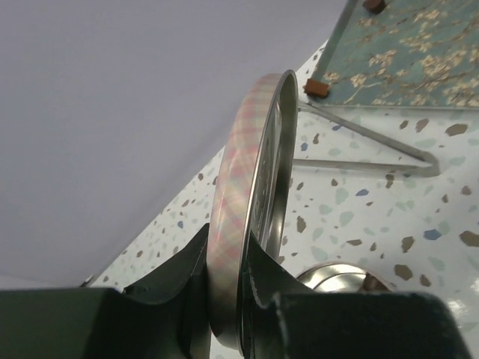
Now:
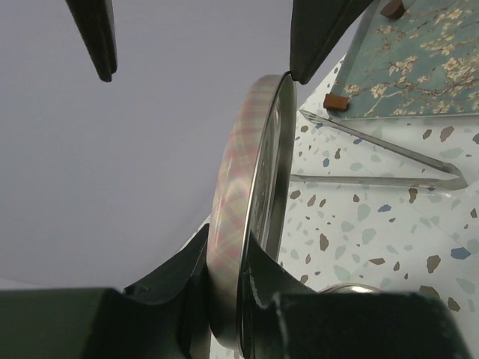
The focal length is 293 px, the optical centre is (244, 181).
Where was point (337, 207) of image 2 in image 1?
[315, 190]
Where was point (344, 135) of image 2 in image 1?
[323, 121]
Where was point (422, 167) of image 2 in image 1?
[399, 155]
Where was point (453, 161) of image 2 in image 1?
[428, 151]
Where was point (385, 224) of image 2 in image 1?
[362, 207]
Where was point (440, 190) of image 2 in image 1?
[415, 177]
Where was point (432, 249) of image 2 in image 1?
[406, 231]
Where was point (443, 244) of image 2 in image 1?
[417, 227]
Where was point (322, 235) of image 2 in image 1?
[299, 217]
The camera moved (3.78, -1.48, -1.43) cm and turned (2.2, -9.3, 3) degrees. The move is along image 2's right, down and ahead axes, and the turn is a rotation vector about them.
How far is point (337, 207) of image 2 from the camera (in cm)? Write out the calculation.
Same point in image 1: (315, 190)
Lens distortion: small
Corrected for the turn = (315, 190) rotated by (-2.2, 9.3, -3) degrees = (369, 197)
Shift in x = 369 - 337 = 32 px
Pixels from centre = 369 - 244 = 125 px
Depth = (focal length * move right - pixels from centre * move ahead) / shift = (293 * 3.78 - 125 * (-1.43)) / 32 = (1107.54 - (-178.75)) / 32 = 1286.29 / 32 = 40.2 cm
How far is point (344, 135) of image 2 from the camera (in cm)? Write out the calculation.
Same point in image 1: (323, 121)
Lens distortion: small
Corrected for the turn = (323, 121) rotated by (-2.2, 9.3, -3) degrees = (373, 124)
Shift in x = 373 - 344 = 29 px
Pixels from centre = 373 - 244 = 129 px
Depth = (focal length * move right - pixels from centre * move ahead) / shift = (293 * 3.78 - 129 * (-1.43)) / 29 = (1107.54 - (-184.47)) / 29 = 1292.01 / 29 = 44.6 cm
